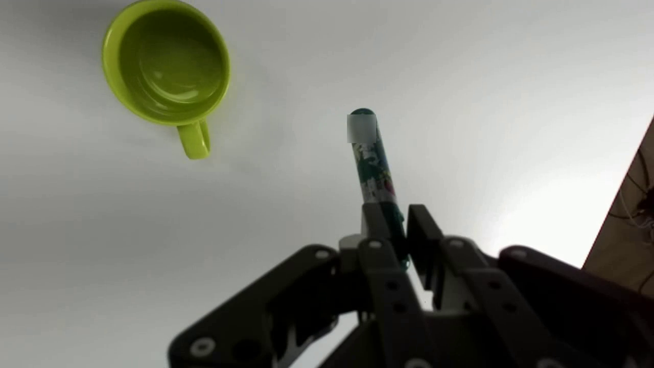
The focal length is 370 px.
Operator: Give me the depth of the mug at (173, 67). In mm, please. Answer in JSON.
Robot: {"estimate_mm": 345}
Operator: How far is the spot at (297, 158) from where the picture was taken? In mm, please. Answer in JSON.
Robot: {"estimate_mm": 408}
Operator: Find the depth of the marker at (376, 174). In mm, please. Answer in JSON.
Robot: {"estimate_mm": 188}
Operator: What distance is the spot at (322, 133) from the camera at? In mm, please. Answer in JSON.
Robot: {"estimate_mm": 406}
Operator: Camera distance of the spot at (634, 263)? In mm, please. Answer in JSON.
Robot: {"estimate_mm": 1742}
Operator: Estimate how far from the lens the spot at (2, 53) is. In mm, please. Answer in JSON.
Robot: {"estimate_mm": 318}
